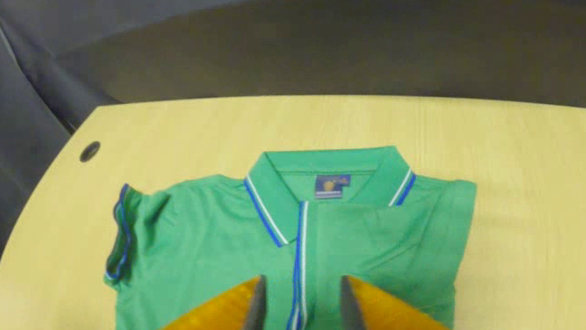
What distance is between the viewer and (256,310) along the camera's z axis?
0.353ft

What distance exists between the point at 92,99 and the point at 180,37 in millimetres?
400

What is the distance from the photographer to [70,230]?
31.8 cm

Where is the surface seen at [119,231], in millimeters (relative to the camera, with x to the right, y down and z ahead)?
(-194, 86, 274)

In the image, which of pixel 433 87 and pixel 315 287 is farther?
pixel 433 87

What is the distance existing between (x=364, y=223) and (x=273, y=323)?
4.90 inches

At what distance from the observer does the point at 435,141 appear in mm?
303

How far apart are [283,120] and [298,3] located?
0.177 metres

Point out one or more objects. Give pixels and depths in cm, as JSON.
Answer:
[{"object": "sleeve", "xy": [124, 232], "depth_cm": 27.7}, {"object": "shirt", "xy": [196, 255], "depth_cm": 26.2}]

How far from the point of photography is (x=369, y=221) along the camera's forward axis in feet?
0.809

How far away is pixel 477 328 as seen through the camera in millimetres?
159

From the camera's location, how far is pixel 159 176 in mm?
352

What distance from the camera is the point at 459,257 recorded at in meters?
0.198

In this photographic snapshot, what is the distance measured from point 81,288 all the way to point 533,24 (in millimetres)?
602

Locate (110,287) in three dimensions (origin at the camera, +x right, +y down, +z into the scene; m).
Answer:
(-0.205, 0.157, 0.249)

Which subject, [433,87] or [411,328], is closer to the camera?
[411,328]

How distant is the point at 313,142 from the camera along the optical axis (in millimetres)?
344

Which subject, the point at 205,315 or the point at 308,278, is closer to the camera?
the point at 205,315
